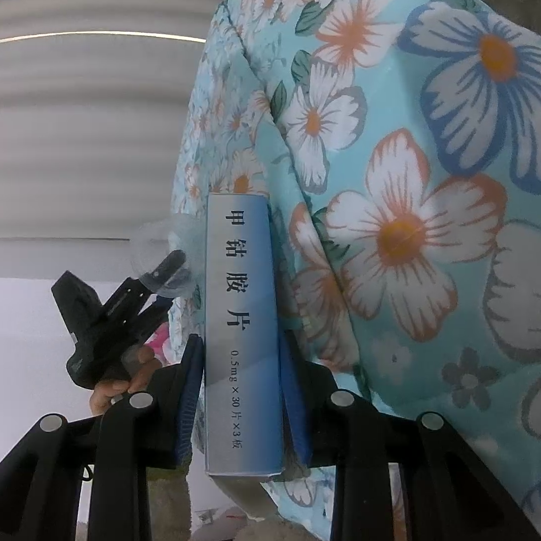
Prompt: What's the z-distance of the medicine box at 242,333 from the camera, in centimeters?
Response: 12.6 cm.

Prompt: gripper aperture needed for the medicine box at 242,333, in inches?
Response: 1.3 in.

